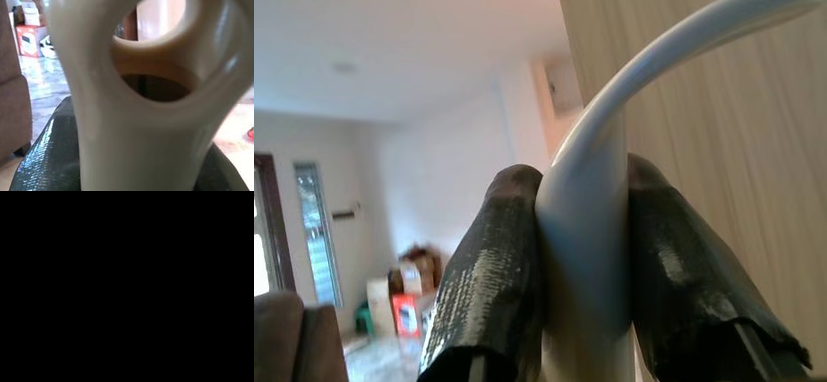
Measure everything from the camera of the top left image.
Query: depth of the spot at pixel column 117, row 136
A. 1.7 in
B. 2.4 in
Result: B
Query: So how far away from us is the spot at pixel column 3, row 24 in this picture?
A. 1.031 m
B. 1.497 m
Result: A
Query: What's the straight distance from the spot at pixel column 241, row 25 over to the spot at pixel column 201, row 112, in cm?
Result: 1.9 cm
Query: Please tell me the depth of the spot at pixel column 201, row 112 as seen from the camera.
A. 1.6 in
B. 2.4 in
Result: B
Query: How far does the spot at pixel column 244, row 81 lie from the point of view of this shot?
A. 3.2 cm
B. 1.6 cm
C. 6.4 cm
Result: C
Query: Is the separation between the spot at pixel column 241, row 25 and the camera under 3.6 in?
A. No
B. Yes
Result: B
